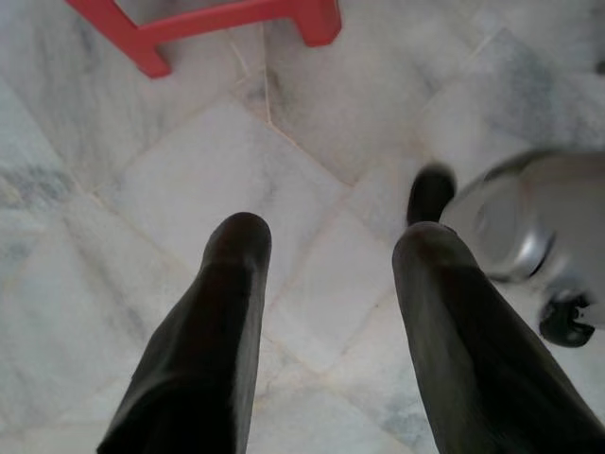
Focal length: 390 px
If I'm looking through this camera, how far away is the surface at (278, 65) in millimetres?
about 616 mm

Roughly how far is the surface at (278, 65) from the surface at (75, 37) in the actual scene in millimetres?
about 360 mm

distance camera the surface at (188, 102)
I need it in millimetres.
about 638 mm

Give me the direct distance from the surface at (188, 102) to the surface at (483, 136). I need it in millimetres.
about 484 mm

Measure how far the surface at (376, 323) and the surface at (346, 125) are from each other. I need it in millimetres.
about 333 mm

